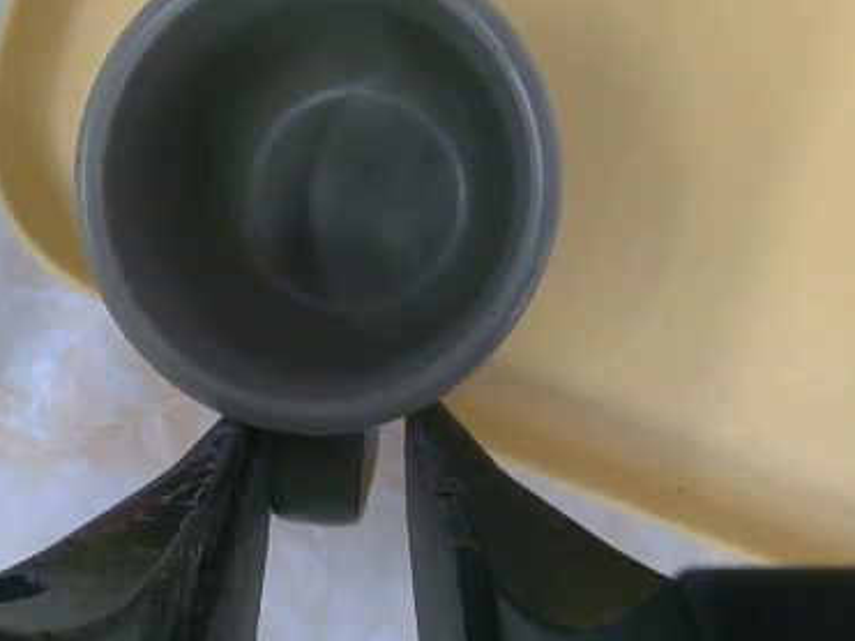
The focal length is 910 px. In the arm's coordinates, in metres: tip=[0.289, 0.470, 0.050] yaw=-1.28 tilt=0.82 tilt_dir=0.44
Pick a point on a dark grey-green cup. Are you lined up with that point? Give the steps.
Dark grey-green cup: at (321, 148)
Going straight down, the gripper lands at: (341, 423)
Error right in the picture ≈ -0.005 m
Error up in the picture ≈ 0.045 m
Picture right, in the arm's axes = (cos(yaw), sin(yaw)) = (cos(-1.28), sin(-1.28)) = (0.287, -0.958)
Picture up, in the arm's axes = (-sin(yaw), cos(yaw)) = (0.958, 0.287)
Move = error right × picture right + error up × picture up = -0.005 × (0.287, -0.958) + 0.045 × (0.958, 0.287) = (0.042, 0.018) m
Target = tip + move = (0.289, 0.470) + (0.042, 0.018) = (0.331, 0.488) m
Length of the move = √(0.042² + 0.018²) = 0.046 m
Lined up (within 0.02 m)? 0.046 ≥ 0.02, so no
